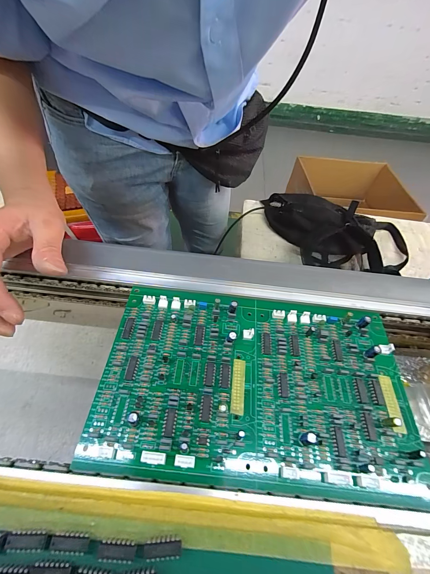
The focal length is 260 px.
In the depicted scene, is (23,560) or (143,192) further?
(143,192)

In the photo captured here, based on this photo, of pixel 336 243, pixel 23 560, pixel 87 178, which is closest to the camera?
pixel 23 560

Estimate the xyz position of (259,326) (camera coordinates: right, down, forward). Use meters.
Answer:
(0.041, 0.037, 0.242)

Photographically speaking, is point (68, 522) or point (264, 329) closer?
point (68, 522)

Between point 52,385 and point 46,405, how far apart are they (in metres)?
0.021

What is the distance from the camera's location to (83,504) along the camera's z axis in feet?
0.493

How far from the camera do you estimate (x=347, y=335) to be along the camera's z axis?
240 millimetres

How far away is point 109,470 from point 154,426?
37 mm

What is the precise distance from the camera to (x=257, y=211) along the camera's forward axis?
70.2 centimetres

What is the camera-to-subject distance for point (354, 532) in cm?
15.1

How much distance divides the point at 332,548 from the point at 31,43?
17.63 inches

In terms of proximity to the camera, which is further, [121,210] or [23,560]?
[121,210]

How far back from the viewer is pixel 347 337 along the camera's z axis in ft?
0.785

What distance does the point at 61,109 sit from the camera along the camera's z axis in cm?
34.5

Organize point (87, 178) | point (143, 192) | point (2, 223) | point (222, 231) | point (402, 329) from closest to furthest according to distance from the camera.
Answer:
point (2, 223), point (402, 329), point (87, 178), point (143, 192), point (222, 231)

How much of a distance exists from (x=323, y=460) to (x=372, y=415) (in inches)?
2.08

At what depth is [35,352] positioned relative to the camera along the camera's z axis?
12.51 inches

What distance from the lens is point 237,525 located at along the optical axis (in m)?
0.149

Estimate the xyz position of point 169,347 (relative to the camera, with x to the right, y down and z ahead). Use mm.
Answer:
(-39, 52, 224)

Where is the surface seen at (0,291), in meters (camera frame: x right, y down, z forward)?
(-0.149, 0.003, 0.180)

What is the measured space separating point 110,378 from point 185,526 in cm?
10.8

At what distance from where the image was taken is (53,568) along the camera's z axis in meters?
0.132

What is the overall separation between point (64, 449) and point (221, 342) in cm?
19.7
